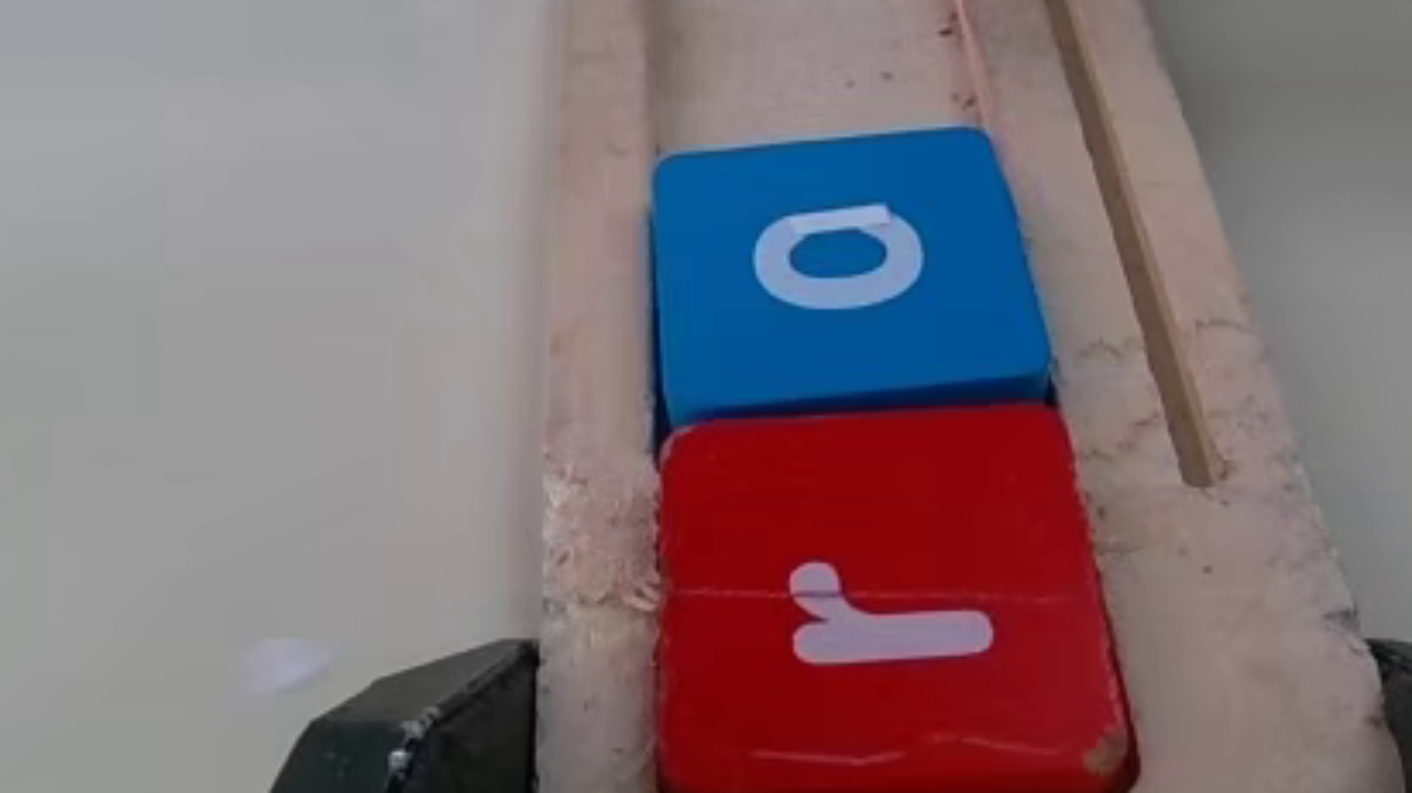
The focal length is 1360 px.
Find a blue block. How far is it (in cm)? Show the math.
Position in the image: (843, 272)
Opposite edges: (657, 287), (1023, 261)
Apparent size = √((1023 − 657)² + (287 − 261)²) = 367 px
Real size ≈ 3.1 cm
Depth = focal length × real size ÷ apparent size = 1360 × 3.1 ÷ 367 = 11.5 cm
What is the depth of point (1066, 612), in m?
0.094
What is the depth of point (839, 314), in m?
0.111
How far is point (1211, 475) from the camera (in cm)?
10.8
